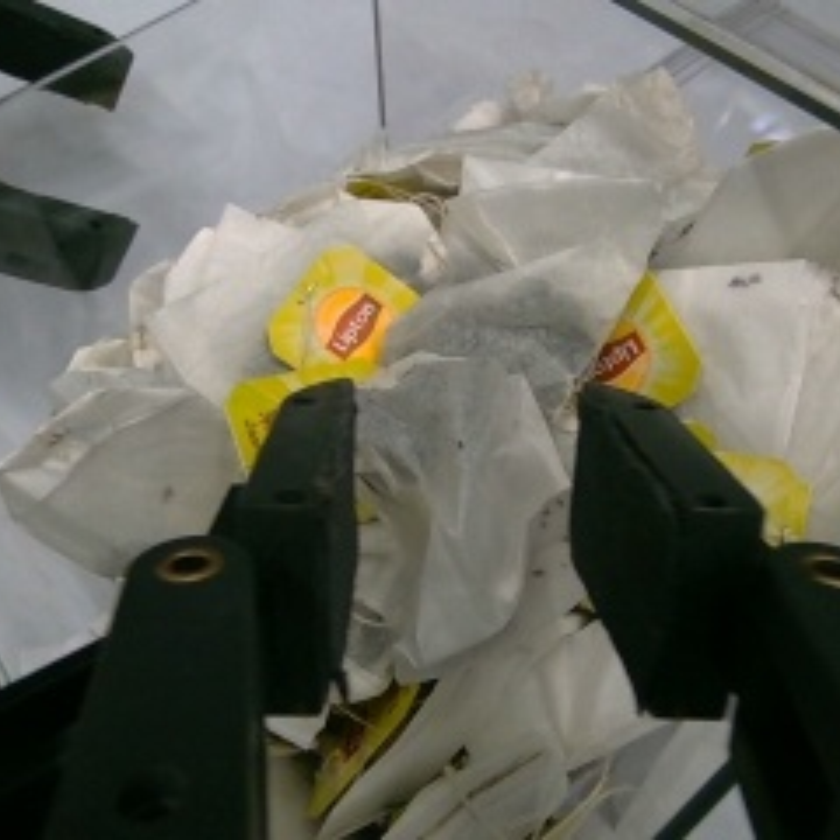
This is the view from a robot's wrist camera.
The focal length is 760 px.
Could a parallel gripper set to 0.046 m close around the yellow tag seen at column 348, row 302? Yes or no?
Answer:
yes
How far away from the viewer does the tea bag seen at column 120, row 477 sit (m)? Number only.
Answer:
0.120
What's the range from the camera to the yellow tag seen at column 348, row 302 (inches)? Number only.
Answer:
5.8
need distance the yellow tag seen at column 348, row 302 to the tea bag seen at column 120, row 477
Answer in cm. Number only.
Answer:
5.3
